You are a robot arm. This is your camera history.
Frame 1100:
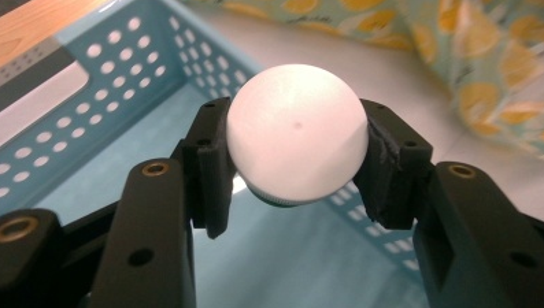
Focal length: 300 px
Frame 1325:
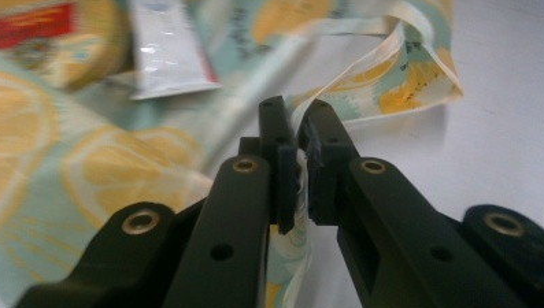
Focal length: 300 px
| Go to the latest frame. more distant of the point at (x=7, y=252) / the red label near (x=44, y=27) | red label near (x=44, y=27) |
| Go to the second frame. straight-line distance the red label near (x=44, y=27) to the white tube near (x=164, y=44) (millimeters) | 50 |
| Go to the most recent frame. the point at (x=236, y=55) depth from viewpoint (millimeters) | 144 |
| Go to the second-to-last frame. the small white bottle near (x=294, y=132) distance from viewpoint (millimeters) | 94 |
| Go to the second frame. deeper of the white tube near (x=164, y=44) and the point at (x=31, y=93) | white tube near (x=164, y=44) |
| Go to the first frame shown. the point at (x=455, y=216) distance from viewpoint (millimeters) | 63 |
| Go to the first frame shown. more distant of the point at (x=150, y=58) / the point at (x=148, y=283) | point at (x=150, y=58) |
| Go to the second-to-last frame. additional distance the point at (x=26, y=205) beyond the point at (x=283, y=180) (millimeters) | 118 |
